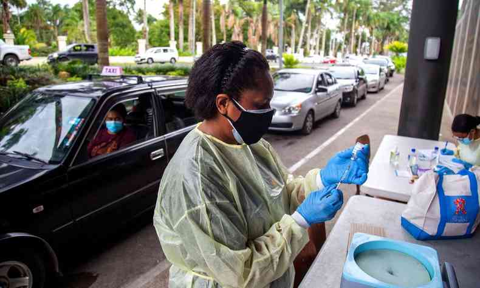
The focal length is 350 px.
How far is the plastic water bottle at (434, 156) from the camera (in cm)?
363.0
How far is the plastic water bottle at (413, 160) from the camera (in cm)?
359.6
